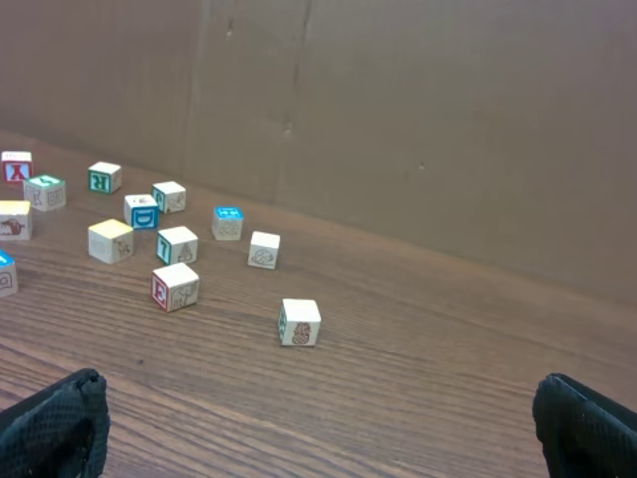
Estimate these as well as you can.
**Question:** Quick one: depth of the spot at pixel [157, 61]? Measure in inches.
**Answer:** 24.1 inches

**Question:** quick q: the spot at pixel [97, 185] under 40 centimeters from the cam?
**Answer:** no

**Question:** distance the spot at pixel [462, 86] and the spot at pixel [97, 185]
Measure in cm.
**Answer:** 47.9 centimeters

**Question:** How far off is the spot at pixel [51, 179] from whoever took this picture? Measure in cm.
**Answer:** 49.6 centimeters

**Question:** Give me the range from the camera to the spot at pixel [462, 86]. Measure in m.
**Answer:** 0.533 meters

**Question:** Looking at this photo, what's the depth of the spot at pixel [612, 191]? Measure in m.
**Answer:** 0.542 meters

